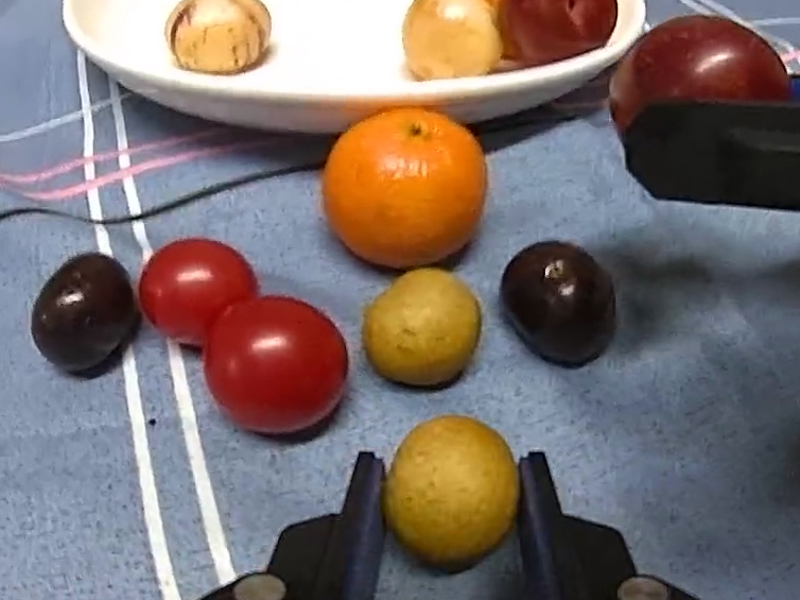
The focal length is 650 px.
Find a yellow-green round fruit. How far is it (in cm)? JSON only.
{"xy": [450, 490], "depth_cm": 11.2}
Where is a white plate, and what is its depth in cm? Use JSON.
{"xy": [332, 68], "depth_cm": 23.9}
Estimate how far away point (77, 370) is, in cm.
15.0
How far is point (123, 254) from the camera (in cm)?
17.1
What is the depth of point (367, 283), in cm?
18.0
